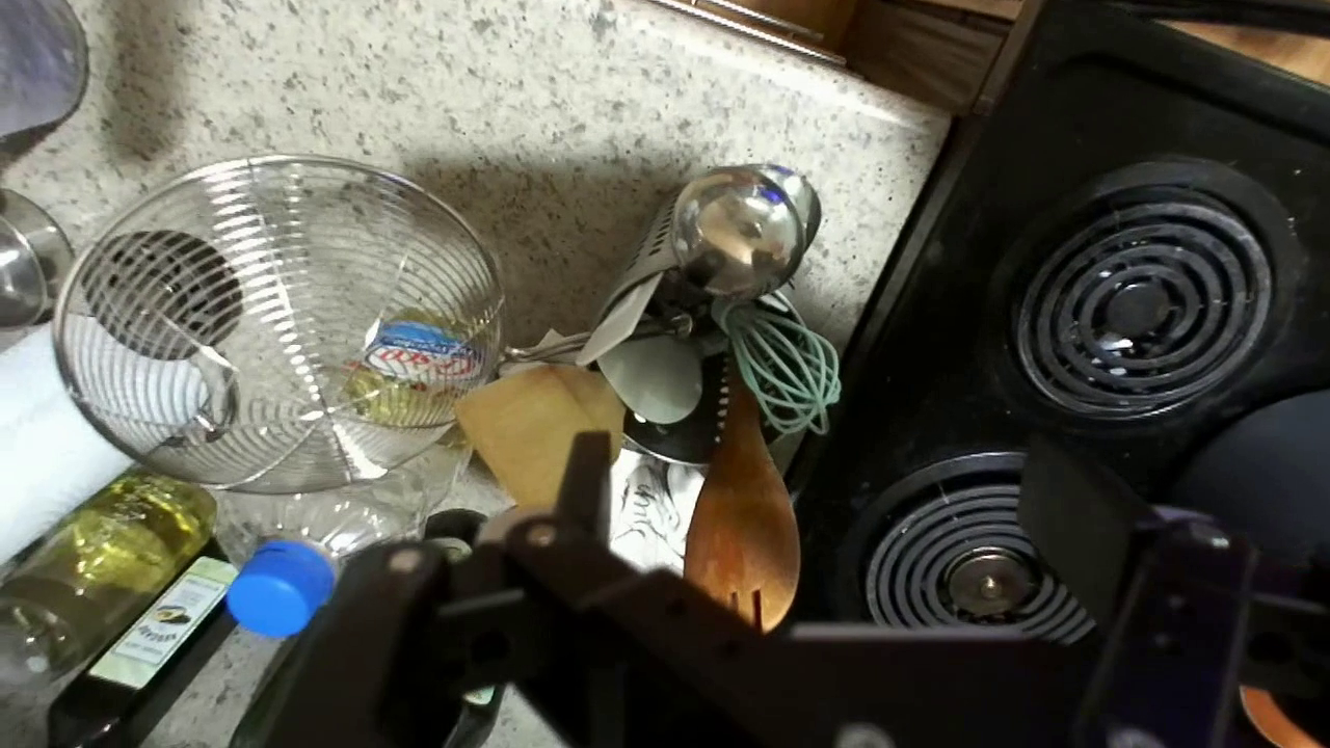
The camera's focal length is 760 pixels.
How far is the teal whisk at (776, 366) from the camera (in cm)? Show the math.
Actual size ≈ 4.6 cm
Edges: (746, 382), (828, 341)
Size in pixels = √((828 − 746)² + (382 − 341)²) = 92 px
Distance from the camera = focal length × actual size ÷ size in pixels = 760 × 4.6 ÷ 92 = 38.0 cm
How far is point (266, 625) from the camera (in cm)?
36.9
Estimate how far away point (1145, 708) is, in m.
0.073
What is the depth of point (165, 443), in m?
0.277
